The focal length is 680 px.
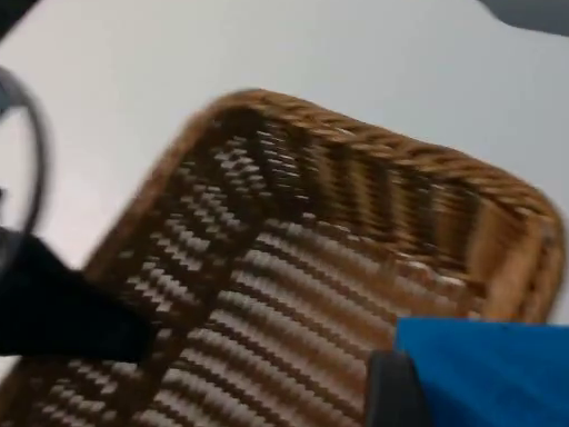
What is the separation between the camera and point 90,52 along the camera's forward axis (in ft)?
2.524

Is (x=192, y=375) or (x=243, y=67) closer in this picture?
(x=192, y=375)

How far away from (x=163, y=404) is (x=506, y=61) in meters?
0.407

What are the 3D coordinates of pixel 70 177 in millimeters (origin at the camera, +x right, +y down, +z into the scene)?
(-203, -34, 649)

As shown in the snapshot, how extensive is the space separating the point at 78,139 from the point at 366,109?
289mm

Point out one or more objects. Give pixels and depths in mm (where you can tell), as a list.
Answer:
- basket (305, 264): 511 mm
- held blue cube (528, 387)

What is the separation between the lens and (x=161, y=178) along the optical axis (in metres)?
0.457

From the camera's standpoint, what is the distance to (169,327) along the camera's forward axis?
1.586 ft

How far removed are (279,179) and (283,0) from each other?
0.307 meters

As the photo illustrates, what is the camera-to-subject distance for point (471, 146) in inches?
21.75

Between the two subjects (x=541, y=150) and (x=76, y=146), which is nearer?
(x=541, y=150)

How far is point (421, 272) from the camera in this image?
48.1 centimetres

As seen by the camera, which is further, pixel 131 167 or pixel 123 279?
pixel 131 167

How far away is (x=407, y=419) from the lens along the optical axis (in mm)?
91

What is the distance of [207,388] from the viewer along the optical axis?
1.538 feet

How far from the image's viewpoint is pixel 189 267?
1.631 feet

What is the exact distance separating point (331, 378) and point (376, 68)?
0.316m

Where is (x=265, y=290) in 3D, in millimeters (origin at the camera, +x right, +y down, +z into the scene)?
(-15, 58, 506)
